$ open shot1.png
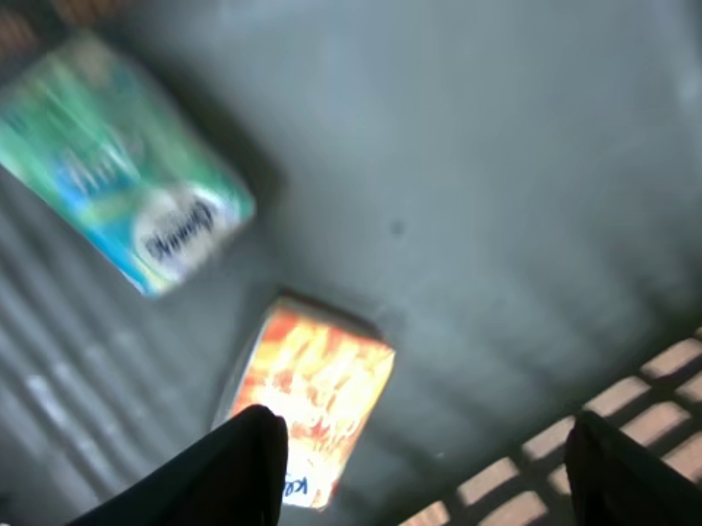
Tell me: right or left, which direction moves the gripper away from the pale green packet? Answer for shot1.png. right
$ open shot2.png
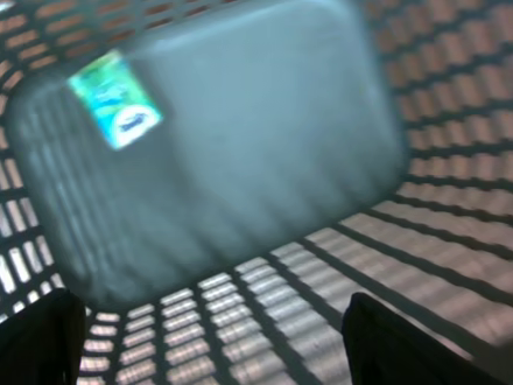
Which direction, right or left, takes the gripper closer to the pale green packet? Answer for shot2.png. left
